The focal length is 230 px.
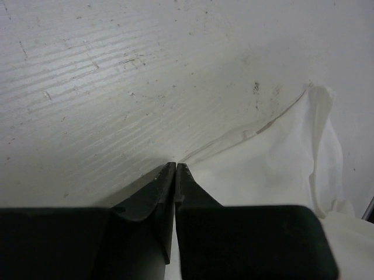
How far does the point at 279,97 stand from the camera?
0.731 feet

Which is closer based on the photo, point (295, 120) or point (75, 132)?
point (75, 132)

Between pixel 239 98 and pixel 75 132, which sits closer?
pixel 75 132

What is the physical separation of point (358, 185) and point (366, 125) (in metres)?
0.098

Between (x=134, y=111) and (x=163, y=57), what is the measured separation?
0.042 m

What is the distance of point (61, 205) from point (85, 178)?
0.018 m

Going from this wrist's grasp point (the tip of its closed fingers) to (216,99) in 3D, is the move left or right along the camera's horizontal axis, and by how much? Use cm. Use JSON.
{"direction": "right", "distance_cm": 3.1}

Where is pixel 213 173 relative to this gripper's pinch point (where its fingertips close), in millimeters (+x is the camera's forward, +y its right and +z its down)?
(24, 29, 7)

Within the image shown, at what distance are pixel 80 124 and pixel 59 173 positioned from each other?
2.7 centimetres

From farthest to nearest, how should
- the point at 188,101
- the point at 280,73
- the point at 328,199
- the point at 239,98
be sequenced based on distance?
the point at 328,199 → the point at 280,73 → the point at 239,98 → the point at 188,101

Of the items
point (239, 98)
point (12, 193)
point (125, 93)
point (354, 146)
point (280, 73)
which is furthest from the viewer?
point (354, 146)

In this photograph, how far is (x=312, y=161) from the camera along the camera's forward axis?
255 millimetres

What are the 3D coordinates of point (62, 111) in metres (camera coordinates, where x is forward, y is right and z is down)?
(0.116, -0.062, -0.016)

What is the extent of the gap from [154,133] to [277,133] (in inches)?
5.23

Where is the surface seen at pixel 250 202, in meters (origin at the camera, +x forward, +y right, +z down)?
(0.197, 0.058, 0.051)

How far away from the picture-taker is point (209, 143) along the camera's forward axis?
6.80 inches

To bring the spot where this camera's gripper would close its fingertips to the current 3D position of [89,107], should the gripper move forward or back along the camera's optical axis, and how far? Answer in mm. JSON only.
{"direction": "back", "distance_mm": 26}

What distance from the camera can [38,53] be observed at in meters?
0.110

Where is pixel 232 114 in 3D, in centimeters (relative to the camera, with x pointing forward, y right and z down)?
(18.6, 4.0, -2.4)

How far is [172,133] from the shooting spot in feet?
0.506

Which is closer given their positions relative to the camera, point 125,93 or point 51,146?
point 51,146

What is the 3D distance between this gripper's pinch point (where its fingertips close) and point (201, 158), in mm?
27

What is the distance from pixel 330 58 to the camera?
0.284m

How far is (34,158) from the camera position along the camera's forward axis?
0.110m

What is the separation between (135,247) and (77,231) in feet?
0.063

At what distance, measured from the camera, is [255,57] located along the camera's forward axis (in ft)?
0.659

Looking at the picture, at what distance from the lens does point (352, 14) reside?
0.318m
